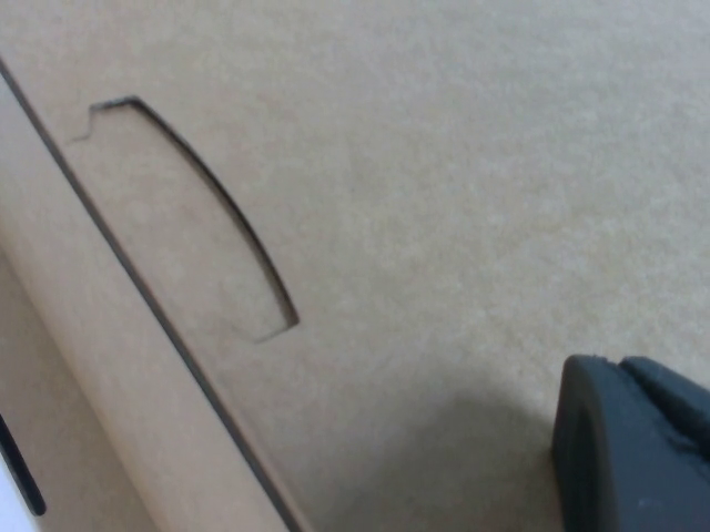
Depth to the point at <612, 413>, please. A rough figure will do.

about 9 cm

